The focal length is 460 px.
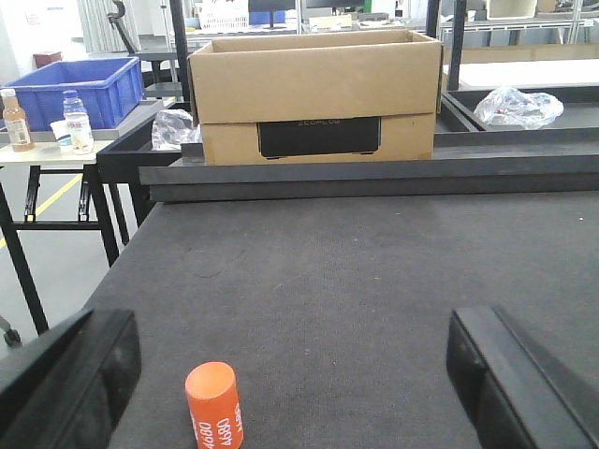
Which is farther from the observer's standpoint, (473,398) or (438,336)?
(438,336)

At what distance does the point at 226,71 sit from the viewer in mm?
833

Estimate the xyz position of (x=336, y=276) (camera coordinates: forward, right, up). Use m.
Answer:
(0.684, 0.069, -0.108)

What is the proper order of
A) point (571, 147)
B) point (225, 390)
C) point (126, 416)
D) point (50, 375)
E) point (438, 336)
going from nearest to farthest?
1. point (50, 375)
2. point (225, 390)
3. point (126, 416)
4. point (438, 336)
5. point (571, 147)

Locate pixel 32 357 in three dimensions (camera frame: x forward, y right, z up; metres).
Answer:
(0.085, -0.047, -0.028)

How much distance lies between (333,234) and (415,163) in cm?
22.6

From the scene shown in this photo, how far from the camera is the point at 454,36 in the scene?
1.70 meters

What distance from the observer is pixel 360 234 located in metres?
0.79

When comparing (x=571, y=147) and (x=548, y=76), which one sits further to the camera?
(x=548, y=76)

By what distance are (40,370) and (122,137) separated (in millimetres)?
1451

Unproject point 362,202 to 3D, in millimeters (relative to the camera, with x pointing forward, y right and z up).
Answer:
(898, 141, 2)

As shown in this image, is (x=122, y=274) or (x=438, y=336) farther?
(x=122, y=274)

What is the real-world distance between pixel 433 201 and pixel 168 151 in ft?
2.44

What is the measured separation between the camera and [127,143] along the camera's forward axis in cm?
141.7

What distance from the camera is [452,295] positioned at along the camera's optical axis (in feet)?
2.08

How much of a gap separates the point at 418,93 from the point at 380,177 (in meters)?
0.17

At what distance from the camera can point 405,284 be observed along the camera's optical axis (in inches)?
25.96

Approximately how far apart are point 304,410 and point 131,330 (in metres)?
0.42

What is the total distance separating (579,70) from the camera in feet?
6.84

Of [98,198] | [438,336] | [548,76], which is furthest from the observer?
[548,76]

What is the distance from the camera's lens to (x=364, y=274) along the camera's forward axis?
0.69 m

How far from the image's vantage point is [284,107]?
0.86 metres

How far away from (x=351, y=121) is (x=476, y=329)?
81.5 centimetres
